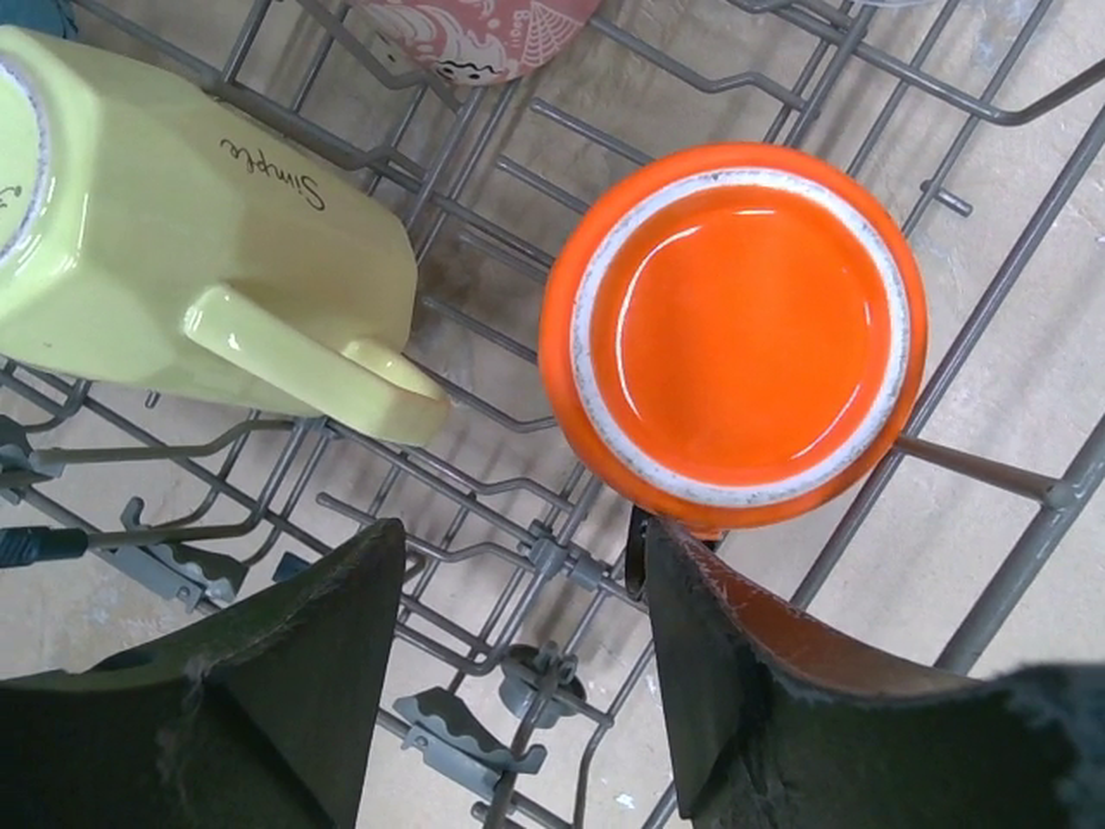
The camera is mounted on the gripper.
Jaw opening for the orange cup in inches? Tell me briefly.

My estimate is 3.1 inches.

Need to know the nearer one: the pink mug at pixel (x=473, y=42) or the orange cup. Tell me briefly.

The orange cup, it seems.

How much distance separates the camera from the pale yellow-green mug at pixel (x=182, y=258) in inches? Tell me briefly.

Depth: 5.6 inches.

